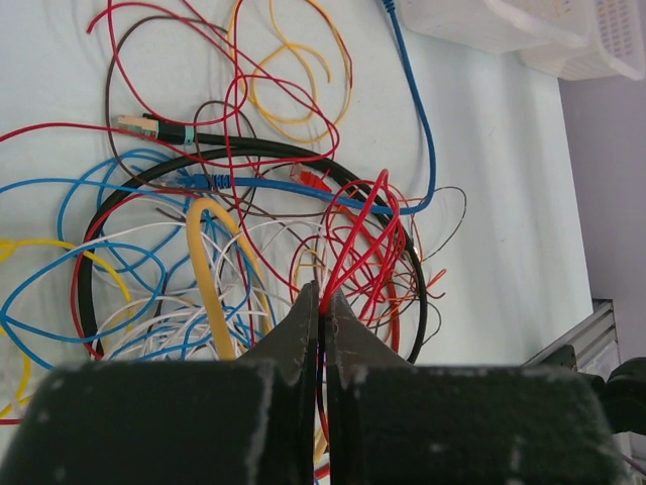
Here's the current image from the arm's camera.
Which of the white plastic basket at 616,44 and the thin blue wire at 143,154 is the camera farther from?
The white plastic basket

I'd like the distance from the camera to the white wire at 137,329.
21.1 cm

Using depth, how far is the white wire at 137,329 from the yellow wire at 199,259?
7.7 cm

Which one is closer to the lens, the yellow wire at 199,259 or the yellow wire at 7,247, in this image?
The yellow wire at 199,259

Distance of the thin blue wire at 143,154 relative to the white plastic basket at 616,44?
76.8 cm

